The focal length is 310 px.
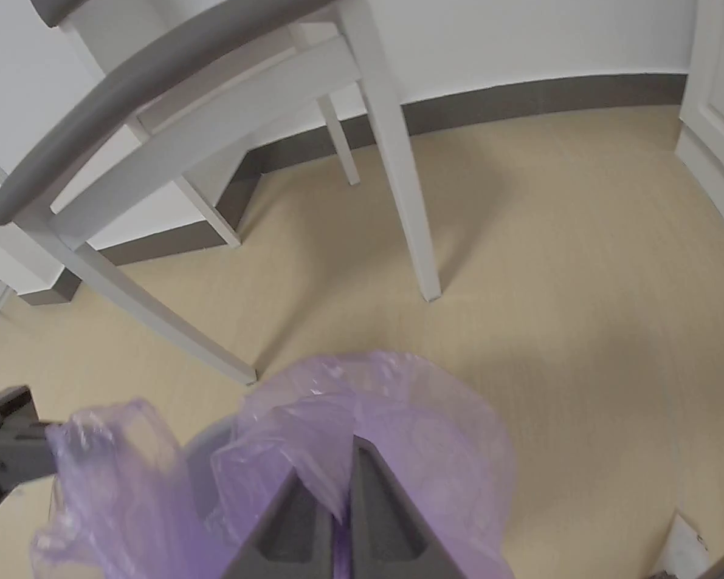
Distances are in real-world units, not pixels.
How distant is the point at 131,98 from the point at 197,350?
0.334 meters

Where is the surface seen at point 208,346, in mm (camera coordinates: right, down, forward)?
(-217, 82, 414)

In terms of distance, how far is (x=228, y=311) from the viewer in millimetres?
618

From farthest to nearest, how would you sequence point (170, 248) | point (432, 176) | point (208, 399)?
point (170, 248)
point (432, 176)
point (208, 399)

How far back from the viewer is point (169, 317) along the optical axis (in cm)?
35.5

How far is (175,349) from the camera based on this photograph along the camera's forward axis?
0.609m

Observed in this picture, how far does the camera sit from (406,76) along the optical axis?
2.098 feet

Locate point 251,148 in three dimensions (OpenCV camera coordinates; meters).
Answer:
(-0.312, -0.403, 0.814)

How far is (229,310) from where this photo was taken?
24.34 inches

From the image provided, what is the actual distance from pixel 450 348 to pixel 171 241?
745 millimetres

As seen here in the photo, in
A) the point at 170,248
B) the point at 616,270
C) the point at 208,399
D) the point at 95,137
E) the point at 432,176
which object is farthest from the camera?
the point at 170,248

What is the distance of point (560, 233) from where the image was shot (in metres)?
0.479

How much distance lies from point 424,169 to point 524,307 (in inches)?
15.39

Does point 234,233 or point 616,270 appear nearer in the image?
point 616,270

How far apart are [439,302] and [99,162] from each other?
816mm

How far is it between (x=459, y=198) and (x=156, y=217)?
2.366 ft

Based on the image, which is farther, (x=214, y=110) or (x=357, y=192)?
(x=357, y=192)

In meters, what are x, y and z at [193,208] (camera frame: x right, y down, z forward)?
(-0.388, -0.187, 0.650)

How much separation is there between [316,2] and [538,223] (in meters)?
0.487

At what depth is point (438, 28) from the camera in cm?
53.9

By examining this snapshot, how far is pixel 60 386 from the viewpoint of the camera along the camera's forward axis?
682mm

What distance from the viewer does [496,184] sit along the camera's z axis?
0.582 meters
